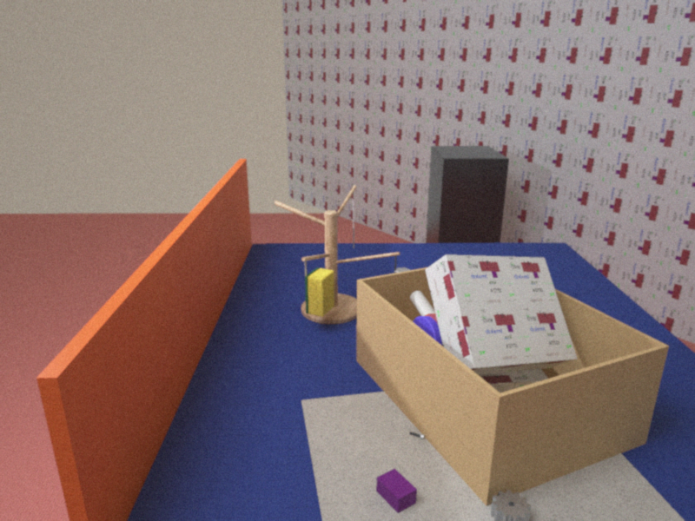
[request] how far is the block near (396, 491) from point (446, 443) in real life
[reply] My estimate is 11.8 cm.
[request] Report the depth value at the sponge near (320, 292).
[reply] Looks like 112.4 cm.
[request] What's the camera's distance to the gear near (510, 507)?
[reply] It's 69.7 cm away.
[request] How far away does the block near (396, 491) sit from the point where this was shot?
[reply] Close to 71.9 cm.
